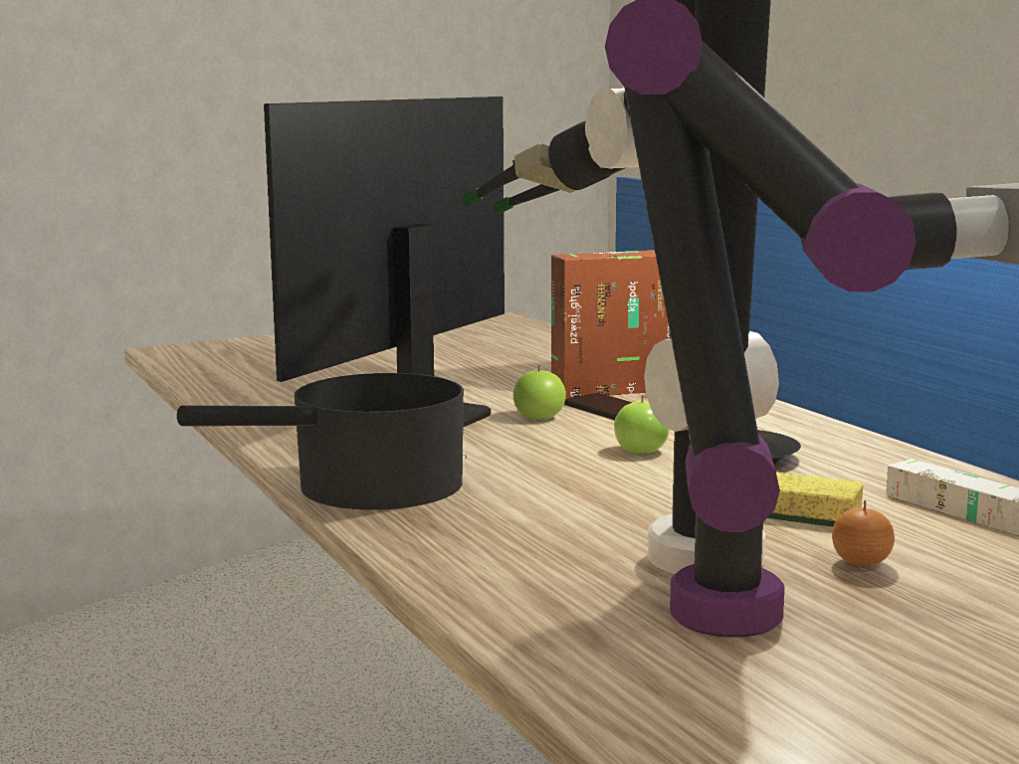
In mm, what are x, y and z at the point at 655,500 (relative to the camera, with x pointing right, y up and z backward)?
(168, -137, -1520)

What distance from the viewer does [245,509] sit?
4033 mm

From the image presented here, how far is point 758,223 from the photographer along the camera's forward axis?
2.386 m

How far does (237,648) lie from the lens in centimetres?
338.7

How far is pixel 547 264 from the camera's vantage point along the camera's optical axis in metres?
4.917

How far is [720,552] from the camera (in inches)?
45.39

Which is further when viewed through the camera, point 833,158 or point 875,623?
point 833,158

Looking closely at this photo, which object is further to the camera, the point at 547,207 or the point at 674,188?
the point at 547,207

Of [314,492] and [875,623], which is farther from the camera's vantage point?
[314,492]

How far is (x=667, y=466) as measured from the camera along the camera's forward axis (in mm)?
1655

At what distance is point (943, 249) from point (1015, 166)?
3.303m

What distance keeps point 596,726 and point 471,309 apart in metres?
1.059

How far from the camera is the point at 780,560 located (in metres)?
1.331

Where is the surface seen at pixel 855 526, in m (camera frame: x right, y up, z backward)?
(0.339, -0.142, -1.293)

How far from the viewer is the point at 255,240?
3911mm

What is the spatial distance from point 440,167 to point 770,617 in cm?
93.4

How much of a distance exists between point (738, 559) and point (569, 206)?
12.780 ft

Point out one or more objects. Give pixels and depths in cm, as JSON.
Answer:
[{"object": "sponge", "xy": [815, 498], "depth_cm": 143.0}, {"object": "pot", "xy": [365, 442], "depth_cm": 147.4}]
